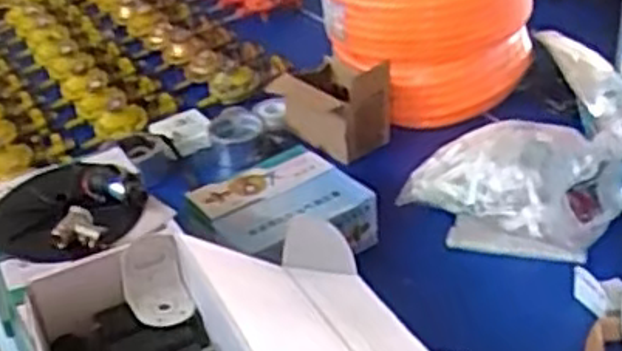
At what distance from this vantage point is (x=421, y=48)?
4.340ft

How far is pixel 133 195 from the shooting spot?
91.2 centimetres

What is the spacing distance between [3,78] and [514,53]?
0.900 meters

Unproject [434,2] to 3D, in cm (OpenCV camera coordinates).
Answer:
(18.3, -25.9, 131.2)

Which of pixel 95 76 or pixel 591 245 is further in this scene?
pixel 95 76

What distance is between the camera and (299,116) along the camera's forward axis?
1346mm

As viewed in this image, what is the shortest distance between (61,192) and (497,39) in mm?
716

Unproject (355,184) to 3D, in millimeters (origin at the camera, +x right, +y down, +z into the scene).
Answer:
(54, 11, 1083)

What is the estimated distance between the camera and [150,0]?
199.6 centimetres

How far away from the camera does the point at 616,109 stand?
4.079ft

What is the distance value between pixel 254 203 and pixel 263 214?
0.027 m

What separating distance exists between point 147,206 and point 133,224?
0.095 ft

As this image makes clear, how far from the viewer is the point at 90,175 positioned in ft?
3.135

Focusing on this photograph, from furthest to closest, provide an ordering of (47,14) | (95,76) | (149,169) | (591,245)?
(47,14), (95,76), (149,169), (591,245)

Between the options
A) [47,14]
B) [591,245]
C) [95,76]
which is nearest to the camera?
[591,245]

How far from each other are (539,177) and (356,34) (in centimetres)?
39.7

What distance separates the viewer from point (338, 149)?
4.162ft

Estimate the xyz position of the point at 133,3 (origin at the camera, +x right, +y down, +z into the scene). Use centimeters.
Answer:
(-38.5, -37.4, 186.2)

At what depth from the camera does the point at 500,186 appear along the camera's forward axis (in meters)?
1.097

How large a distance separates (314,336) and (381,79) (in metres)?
0.650

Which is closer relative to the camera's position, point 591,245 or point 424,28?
point 591,245

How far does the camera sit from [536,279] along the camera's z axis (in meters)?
1.034

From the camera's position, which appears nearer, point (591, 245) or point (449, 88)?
point (591, 245)
